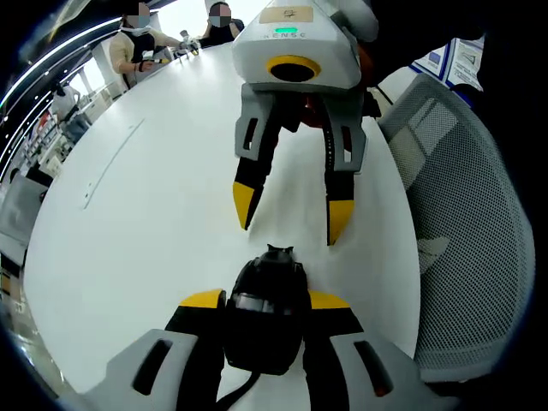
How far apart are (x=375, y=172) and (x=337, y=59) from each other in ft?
0.665

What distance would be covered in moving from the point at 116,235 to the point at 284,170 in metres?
0.267

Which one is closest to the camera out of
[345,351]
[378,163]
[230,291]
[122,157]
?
[345,351]

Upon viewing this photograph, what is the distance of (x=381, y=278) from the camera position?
15.5 centimetres

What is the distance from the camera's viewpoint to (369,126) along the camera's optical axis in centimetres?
28.1

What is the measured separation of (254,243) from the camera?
0.184m

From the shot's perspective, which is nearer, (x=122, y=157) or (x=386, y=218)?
(x=386, y=218)

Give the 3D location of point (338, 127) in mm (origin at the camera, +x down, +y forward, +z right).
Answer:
(-59, 116, 50)

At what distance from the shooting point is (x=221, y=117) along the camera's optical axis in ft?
1.022

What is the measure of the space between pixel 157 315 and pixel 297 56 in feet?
0.815

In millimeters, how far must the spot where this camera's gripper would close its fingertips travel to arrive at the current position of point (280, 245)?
70

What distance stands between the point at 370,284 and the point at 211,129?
332 millimetres

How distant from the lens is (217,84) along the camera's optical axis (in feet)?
1.398

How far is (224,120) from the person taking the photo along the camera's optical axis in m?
0.305

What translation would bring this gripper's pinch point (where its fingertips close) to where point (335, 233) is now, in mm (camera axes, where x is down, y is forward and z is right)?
(-36, 40, 55)

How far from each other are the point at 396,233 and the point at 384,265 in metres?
0.045

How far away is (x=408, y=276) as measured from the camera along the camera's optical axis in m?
0.151

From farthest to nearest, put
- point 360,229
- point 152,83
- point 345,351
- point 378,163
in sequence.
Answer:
point 152,83
point 378,163
point 360,229
point 345,351

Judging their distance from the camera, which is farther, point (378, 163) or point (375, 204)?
point (378, 163)

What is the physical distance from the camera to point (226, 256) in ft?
0.586

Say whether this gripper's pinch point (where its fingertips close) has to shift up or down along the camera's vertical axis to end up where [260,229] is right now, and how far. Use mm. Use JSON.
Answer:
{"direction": "up", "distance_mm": 36}

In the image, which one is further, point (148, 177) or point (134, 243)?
point (148, 177)

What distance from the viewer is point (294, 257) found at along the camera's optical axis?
17.4 centimetres

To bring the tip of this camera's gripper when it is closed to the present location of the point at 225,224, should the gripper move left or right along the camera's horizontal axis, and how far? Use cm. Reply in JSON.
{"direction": "left", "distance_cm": 5.3}

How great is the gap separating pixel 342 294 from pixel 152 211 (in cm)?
25.2

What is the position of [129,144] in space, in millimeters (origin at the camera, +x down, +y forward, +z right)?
(-152, 314, -332)

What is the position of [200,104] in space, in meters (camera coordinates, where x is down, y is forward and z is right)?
(-0.250, 0.360, -0.166)
